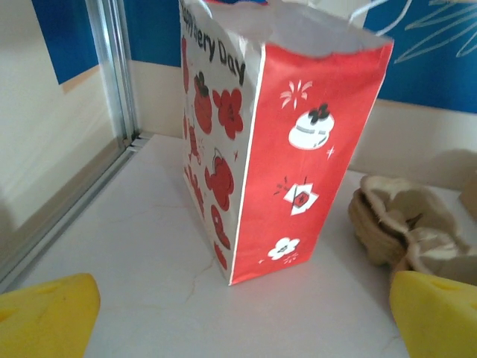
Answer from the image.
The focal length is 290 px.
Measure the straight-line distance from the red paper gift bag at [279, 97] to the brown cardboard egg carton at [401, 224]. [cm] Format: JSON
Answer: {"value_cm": 29}
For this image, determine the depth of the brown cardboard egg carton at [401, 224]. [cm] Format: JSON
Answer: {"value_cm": 38}
